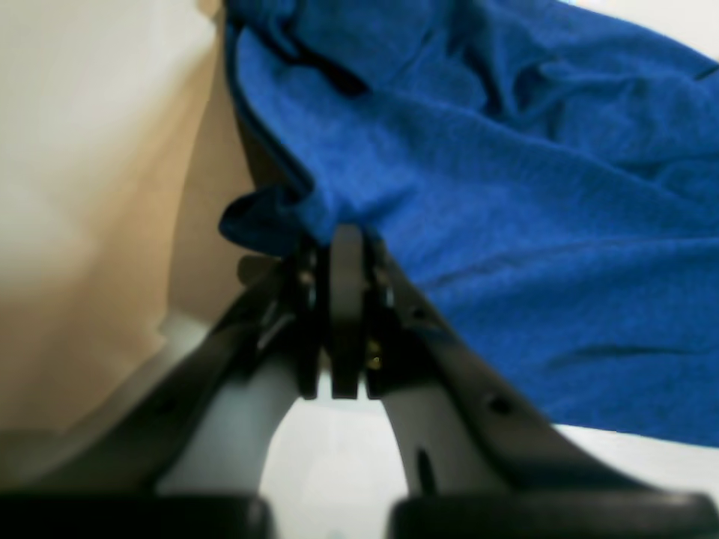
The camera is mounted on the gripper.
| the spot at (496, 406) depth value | 6.4 centimetres |
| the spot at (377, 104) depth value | 17.5 centimetres |
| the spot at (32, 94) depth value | 16.1 centimetres |
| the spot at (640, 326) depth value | 18.7 centimetres |
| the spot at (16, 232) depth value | 14.8 centimetres |
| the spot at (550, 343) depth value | 17.7 centimetres |
